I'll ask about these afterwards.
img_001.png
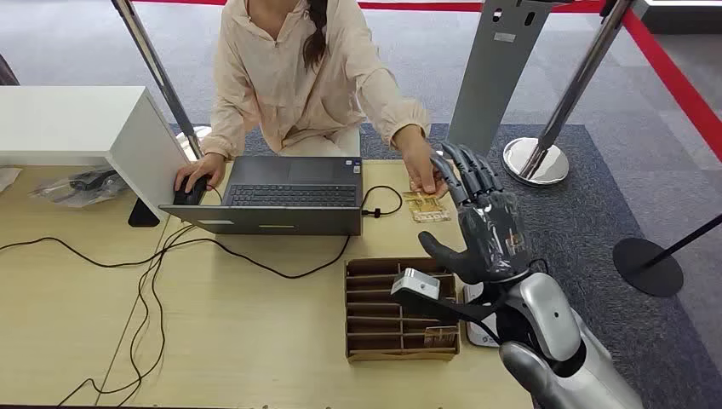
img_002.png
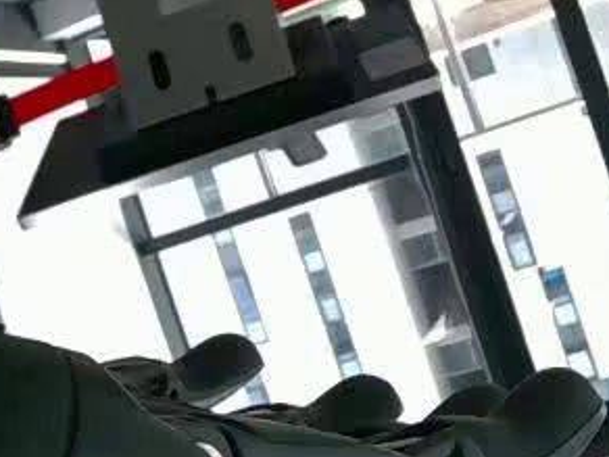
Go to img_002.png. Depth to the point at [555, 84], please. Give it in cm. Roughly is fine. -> 336 cm
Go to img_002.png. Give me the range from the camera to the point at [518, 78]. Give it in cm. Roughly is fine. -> 341 cm
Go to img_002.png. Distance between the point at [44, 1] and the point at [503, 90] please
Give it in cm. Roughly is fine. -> 184 cm
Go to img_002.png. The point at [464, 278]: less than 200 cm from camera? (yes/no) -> no
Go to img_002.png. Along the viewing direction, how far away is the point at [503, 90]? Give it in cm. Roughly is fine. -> 343 cm
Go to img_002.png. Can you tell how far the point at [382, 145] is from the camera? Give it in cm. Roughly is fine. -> 364 cm
